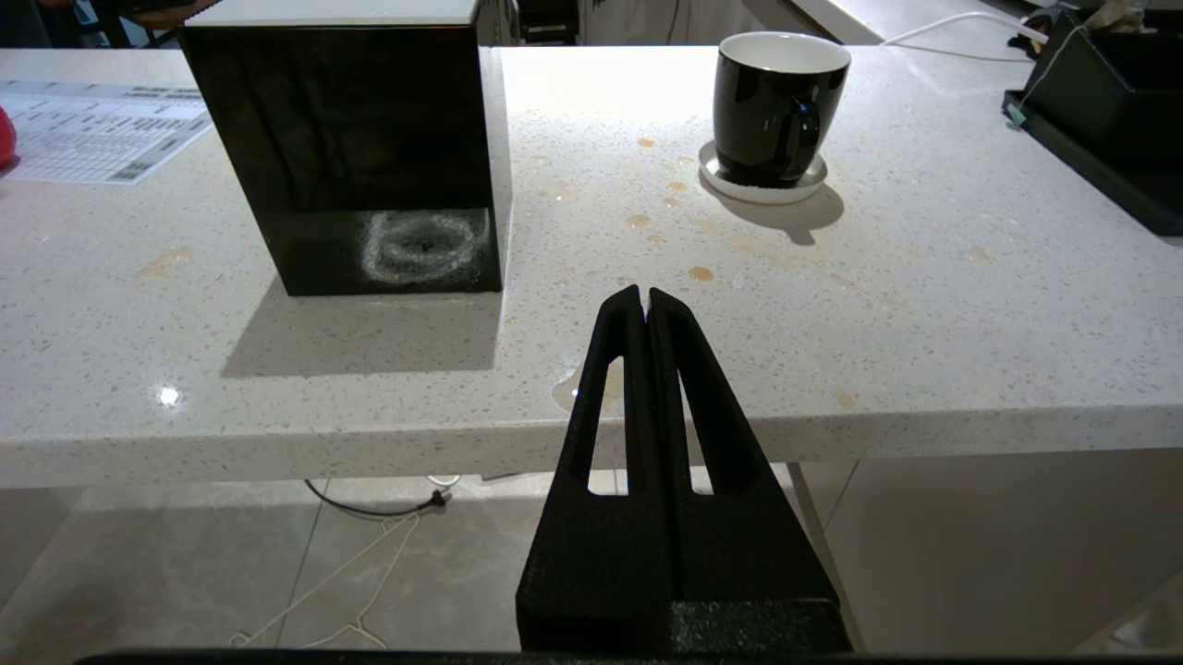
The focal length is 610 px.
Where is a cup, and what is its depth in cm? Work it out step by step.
Location: (782, 67)
Edges: (713, 100), (832, 117)
Size in the image = sqrt((832 - 713)^2 + (117 - 100)^2) = 120 px
Actual size ≈ 8.6 cm
Distance from the camera = focal length * actual size / size in the image = 610 * 8.6 / 120 = 43.7 cm
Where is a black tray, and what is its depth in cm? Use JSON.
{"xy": [1148, 192], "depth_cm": 45.2}
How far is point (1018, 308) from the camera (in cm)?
37.5
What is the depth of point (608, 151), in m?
0.542
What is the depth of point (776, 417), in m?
0.309
